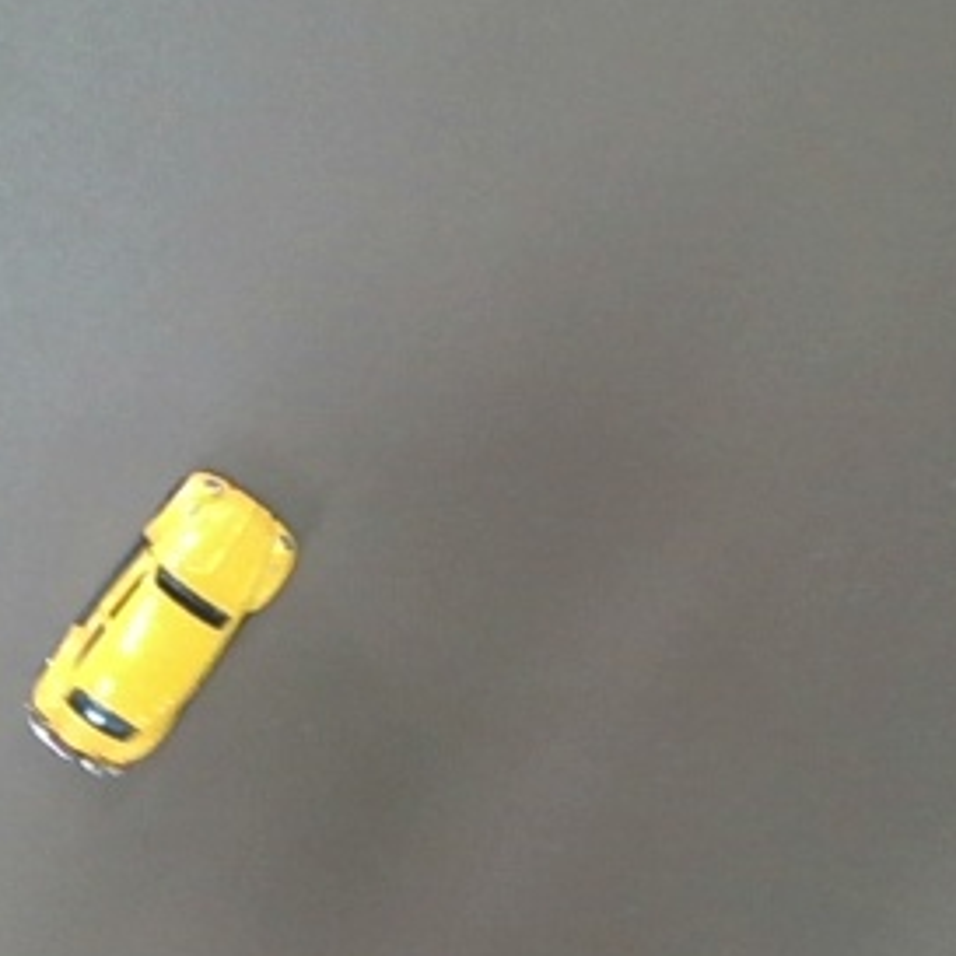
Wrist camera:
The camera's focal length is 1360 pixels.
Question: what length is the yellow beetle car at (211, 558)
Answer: Roughly 10.8 centimetres.

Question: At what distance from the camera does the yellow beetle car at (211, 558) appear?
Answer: Approximately 44.5 centimetres.

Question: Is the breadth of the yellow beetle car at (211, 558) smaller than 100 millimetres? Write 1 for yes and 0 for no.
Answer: 1

